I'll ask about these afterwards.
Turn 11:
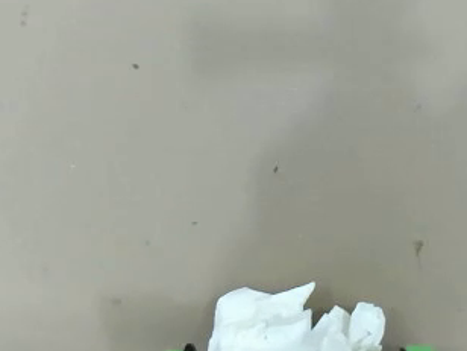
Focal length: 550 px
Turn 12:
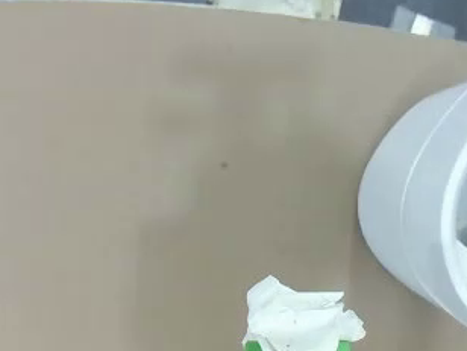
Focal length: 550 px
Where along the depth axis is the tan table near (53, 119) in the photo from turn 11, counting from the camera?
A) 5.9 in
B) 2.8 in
A

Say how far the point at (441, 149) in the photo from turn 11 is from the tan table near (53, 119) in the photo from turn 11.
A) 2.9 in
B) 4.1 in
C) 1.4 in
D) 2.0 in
B

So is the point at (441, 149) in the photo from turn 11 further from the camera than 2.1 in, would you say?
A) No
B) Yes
B

